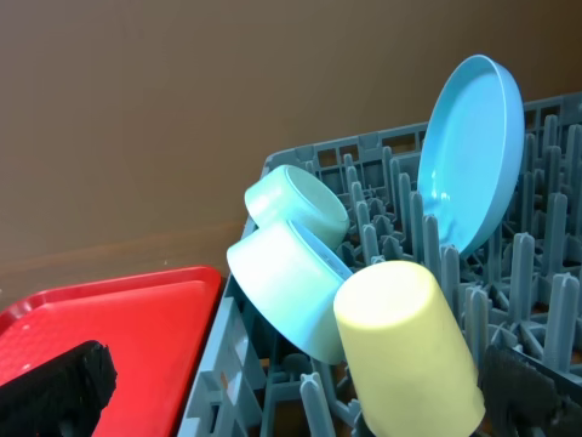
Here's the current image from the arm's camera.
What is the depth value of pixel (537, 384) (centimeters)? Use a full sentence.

Pixel (537, 384) lies at roughly 7.3 cm from the camera.

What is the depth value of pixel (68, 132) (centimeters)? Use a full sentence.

Pixel (68, 132) lies at roughly 59.1 cm from the camera.

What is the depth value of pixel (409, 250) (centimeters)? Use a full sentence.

Pixel (409, 250) lies at roughly 44.4 cm from the camera.

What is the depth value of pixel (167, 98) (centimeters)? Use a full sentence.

Pixel (167, 98) lies at roughly 56.3 cm from the camera.

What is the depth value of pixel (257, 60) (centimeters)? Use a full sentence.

Pixel (257, 60) lies at roughly 53.6 cm from the camera.

